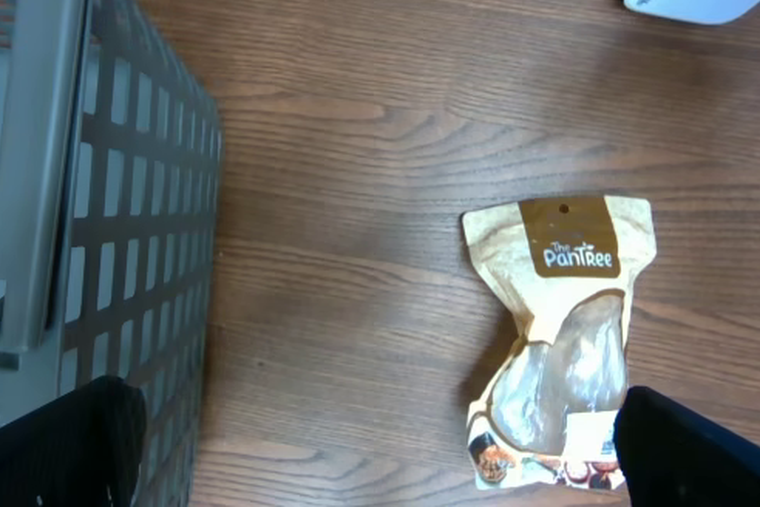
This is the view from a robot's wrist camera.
Prompt: Along the line the hand is pointing, how far ahead of the fingertips does the packet lie (inches)? Roughly is fine. Don't use digits.
Response: ten inches

Prompt: Which way, and how far, should the hand shift sideways to be centered on the packet (inches)? Roughly is fine. Don't use digits.
Response: five inches to the right

